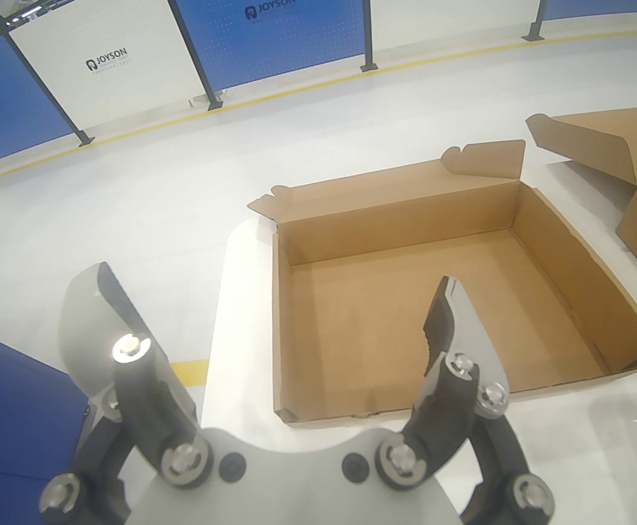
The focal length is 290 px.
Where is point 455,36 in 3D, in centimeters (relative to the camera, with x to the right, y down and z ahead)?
(127.3, -209.7, 269.3)

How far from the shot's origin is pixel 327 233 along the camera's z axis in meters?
0.390

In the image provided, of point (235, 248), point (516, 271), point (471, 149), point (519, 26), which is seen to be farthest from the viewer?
point (519, 26)

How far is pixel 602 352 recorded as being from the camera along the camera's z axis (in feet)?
0.910

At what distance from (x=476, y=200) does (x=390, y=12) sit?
2.960m

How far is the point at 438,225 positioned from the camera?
0.393m

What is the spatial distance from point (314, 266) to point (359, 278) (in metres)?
0.065

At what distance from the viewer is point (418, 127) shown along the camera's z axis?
198.5 centimetres

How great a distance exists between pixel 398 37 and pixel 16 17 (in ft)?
11.096

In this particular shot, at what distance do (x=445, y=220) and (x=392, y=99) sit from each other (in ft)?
7.583

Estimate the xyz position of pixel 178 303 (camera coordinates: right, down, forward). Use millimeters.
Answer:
(-664, 195, 1333)

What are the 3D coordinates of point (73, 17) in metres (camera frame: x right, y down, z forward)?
(-2.068, -2.090, 2.154)

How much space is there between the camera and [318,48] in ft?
8.633

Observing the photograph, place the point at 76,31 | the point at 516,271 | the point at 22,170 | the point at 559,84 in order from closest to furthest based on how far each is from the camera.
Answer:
the point at 516,271 < the point at 559,84 < the point at 76,31 < the point at 22,170

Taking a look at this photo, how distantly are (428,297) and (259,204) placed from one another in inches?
10.18

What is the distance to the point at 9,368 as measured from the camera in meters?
0.727

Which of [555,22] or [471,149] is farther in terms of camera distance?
[555,22]

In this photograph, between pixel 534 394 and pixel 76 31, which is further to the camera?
pixel 76 31

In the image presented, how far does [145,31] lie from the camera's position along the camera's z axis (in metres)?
2.340

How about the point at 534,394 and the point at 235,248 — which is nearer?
the point at 534,394

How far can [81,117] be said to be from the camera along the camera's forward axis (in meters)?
2.840

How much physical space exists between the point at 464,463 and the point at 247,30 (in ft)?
10.454

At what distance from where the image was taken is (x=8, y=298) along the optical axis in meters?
1.508
